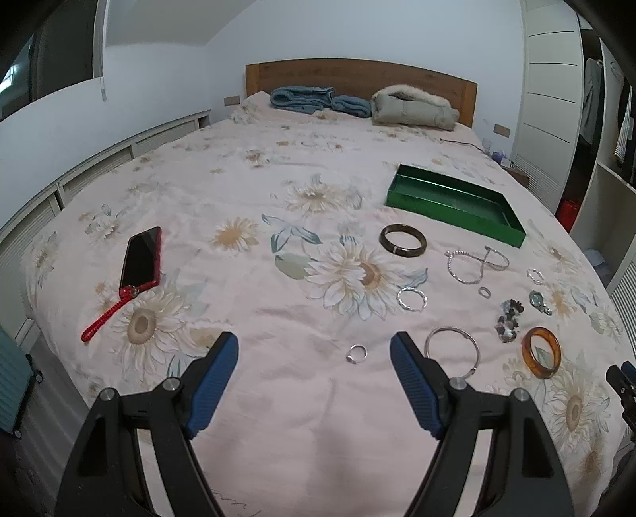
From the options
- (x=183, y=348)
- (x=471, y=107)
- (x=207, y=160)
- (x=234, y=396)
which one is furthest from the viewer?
(x=471, y=107)

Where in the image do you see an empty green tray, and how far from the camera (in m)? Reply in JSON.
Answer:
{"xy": [457, 201], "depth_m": 0.493}

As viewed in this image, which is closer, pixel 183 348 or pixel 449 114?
pixel 183 348

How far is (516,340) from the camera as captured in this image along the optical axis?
220 millimetres

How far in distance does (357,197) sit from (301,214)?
130mm

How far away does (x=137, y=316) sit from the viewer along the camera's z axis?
0.783 ft

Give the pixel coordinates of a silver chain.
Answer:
(477, 263)

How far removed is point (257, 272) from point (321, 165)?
42.7 cm

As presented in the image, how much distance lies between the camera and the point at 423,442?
0.507ft

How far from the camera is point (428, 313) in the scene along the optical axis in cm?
26.1

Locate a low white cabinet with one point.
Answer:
[99,167]

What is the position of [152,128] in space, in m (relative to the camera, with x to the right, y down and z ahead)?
(-1.215, -1.037, 1.297)

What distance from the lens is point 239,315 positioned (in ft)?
0.823

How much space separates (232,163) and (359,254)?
540 mm

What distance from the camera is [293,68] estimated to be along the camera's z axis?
1455mm

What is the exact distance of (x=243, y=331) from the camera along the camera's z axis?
0.237 meters

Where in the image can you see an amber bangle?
(541, 352)

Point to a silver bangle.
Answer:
(451, 352)

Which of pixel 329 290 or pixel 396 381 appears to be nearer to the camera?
pixel 396 381

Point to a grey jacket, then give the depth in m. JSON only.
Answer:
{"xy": [413, 107], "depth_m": 1.126}

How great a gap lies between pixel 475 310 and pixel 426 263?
100mm

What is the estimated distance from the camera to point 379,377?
0.680ft

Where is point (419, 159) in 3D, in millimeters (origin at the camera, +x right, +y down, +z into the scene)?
(357, -371, 727)
